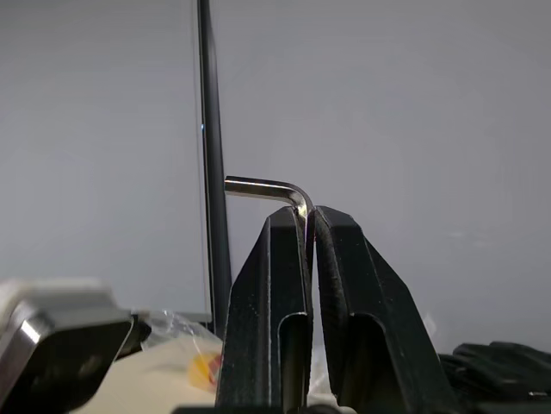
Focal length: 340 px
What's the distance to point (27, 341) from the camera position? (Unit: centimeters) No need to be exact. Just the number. 10
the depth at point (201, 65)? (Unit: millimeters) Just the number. 891
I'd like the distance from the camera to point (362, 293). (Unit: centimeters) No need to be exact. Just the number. 6
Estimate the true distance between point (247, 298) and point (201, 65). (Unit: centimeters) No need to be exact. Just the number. 93
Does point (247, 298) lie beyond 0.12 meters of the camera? no
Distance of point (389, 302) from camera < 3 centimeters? no
